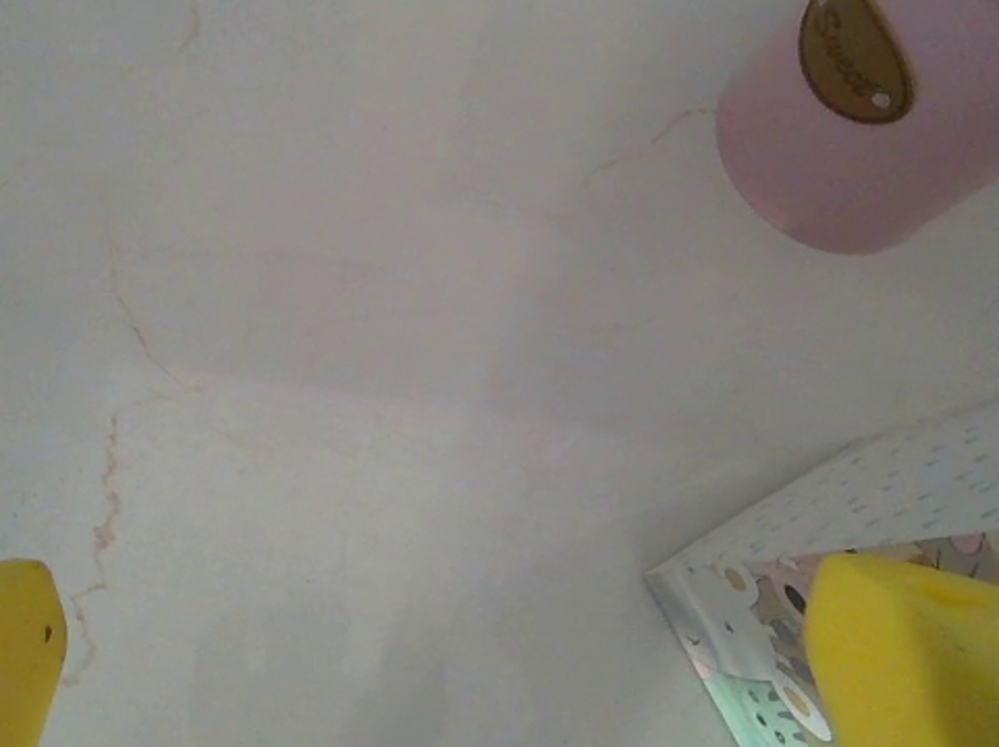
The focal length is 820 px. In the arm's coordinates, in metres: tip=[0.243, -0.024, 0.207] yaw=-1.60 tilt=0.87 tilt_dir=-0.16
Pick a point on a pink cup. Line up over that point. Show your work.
Pink cup: pixel (908, 69)
Where the gripper would land: (342, 633)
Error right in the image: about 0.171 m
Error up in the image: about 0.166 m
Image right, in the arm's axes = (cos(yaw), sin(yaw)) = (cos(-1.60), sin(-1.60)) = (-0.029, -1.000)
Image up, in the arm's axes = (-sin(yaw), cos(yaw)) = (1.000, -0.029)
Move = error right * image right + error up * image up = 0.171 * (-0.029, -1.000) + 0.166 * (1.000, -0.029) = (0.161, -0.176) m
New position = tip + move = (0.243, -0.024) + (0.161, -0.176) = (0.404, -0.200) m
Length of the move = sqrt(0.161^2 + (-0.176)^2) = 0.239 m
Lined up before moving (within 0.02 m)? 0.239 >= 0.02, so no
